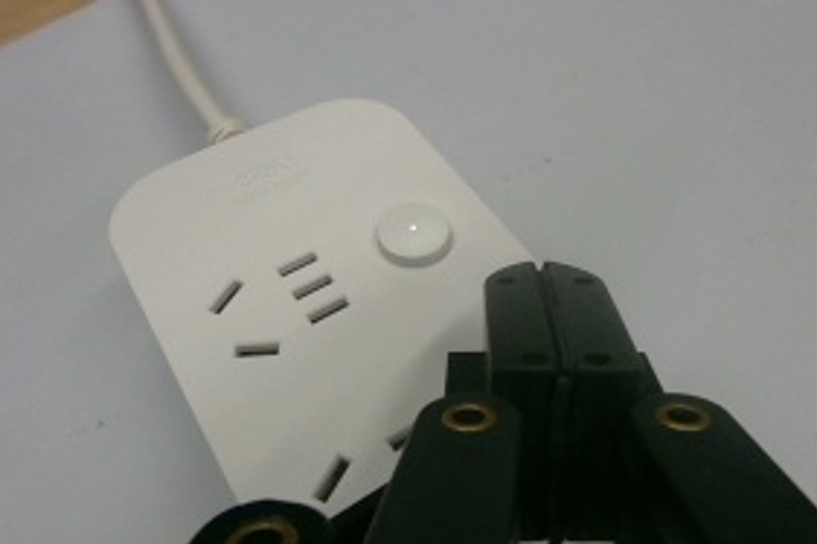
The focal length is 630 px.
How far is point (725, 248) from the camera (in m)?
0.168
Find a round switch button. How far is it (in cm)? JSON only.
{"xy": [414, 234], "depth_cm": 12.5}
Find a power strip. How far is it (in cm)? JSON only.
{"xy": [257, 306], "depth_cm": 11.7}
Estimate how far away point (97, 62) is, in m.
0.198
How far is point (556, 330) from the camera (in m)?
0.094
